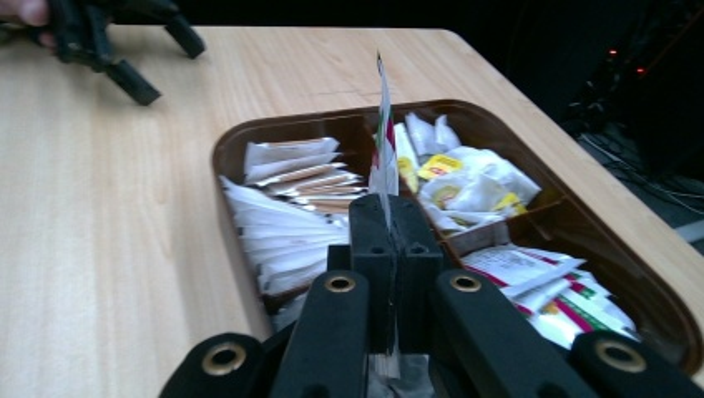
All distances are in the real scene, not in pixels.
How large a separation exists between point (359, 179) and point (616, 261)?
0.198m

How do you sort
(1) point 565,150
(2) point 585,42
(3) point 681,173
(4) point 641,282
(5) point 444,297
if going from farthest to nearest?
(3) point 681,173 → (2) point 585,42 → (1) point 565,150 → (4) point 641,282 → (5) point 444,297

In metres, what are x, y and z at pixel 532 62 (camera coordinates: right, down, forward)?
(0.732, -0.554, 1.453)

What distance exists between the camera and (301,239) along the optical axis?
211 millimetres

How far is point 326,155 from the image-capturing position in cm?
27.0

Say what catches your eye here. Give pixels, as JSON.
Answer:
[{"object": "thin sachet", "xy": [382, 150]}]

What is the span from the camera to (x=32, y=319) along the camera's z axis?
0.661 ft

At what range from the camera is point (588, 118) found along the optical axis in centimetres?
174.2

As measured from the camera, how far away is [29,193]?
0.819 ft

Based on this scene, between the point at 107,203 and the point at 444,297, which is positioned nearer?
the point at 444,297

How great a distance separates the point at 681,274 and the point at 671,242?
4.1 cm

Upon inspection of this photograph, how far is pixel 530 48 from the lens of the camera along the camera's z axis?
4.717 ft

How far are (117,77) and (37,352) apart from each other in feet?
0.718

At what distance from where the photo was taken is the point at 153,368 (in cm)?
19.9

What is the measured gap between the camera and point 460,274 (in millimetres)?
73

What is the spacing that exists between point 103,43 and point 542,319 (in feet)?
1.266

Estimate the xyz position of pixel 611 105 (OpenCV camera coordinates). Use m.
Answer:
(1.284, -0.462, 1.765)

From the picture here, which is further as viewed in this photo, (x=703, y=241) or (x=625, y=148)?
(x=625, y=148)
